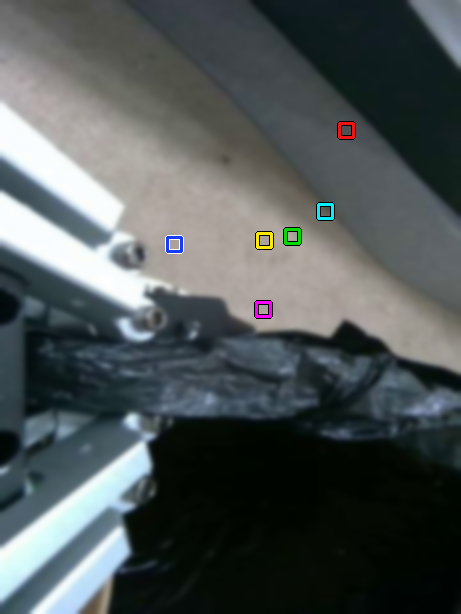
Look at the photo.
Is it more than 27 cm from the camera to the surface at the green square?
Yes.
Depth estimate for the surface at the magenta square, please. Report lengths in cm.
58.5 cm.
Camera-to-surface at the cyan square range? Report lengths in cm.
74.2 cm.
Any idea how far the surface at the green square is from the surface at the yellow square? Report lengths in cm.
6.7 cm.
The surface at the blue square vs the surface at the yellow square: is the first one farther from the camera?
No.
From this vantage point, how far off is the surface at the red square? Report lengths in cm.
60.3 cm.
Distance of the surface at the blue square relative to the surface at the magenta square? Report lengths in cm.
17.3 cm.
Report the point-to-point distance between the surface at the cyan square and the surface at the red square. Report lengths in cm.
18.1 cm.
